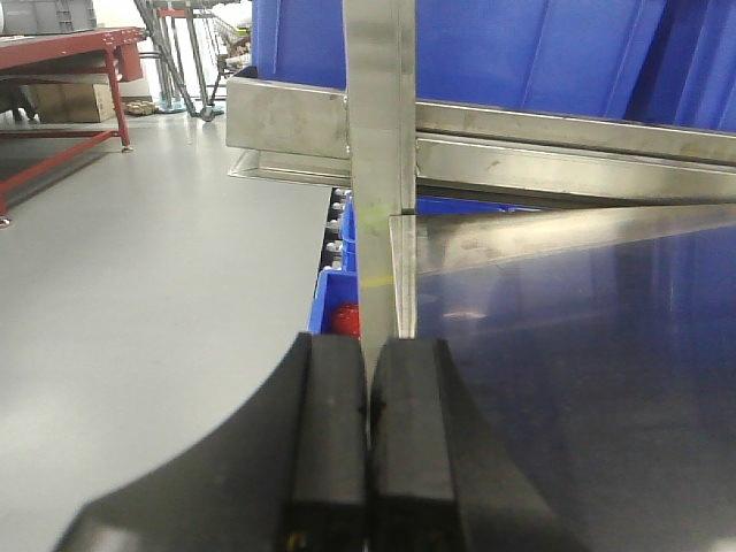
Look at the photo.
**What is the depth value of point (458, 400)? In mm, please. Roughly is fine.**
Around 95 mm.

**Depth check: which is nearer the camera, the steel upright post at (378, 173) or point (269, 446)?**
Point (269, 446).

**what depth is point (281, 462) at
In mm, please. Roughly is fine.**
Estimated at 76 mm.

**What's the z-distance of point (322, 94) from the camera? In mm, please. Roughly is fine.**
563 mm or so.

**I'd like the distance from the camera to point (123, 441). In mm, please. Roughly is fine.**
Point (123, 441) sits about 1209 mm away.

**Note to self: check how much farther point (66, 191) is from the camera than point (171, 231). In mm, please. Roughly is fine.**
That's about 545 mm.

